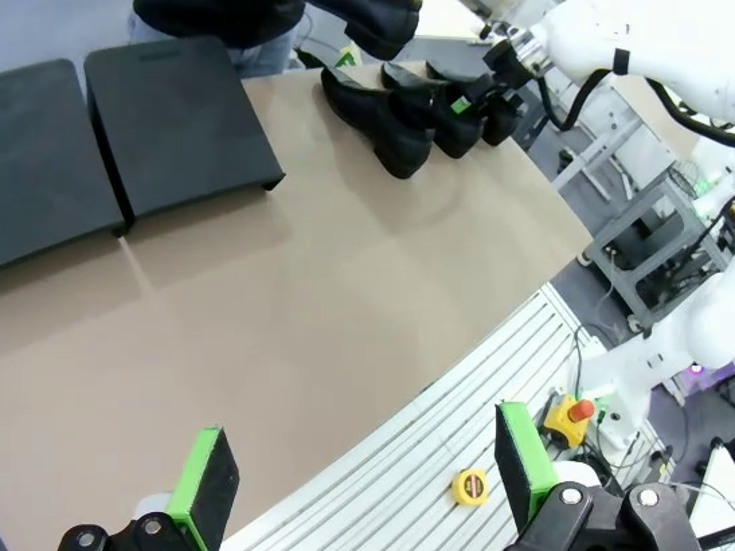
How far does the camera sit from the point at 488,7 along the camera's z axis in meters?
3.64

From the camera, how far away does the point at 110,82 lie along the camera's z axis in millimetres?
526

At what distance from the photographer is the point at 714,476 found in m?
0.90

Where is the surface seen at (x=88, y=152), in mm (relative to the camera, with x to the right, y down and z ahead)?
(-322, -144, 487)

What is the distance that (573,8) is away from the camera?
0.71 metres

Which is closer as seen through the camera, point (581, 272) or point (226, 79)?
point (226, 79)

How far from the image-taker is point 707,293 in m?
0.72

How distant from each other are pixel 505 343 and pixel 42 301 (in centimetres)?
81.4

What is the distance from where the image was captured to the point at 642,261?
2.51 meters

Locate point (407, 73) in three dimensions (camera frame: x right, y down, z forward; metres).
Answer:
(0.086, -0.428, 0.970)

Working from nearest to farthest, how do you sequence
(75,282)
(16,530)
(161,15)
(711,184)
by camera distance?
(16,530)
(75,282)
(161,15)
(711,184)

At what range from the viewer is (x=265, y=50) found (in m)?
0.94

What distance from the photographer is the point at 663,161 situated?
328.8cm

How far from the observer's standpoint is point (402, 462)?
0.72m

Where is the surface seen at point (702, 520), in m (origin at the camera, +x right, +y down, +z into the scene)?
(0.758, 0.545, 0.810)

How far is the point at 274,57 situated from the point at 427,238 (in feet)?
1.77

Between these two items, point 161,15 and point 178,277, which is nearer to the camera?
point 178,277

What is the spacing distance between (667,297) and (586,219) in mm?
747

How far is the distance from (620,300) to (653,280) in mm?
244

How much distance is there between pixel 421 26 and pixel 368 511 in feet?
4.04

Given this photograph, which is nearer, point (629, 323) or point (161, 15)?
point (161, 15)

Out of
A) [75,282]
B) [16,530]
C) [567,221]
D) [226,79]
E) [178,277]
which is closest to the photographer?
[16,530]

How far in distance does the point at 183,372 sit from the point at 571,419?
2.273 feet
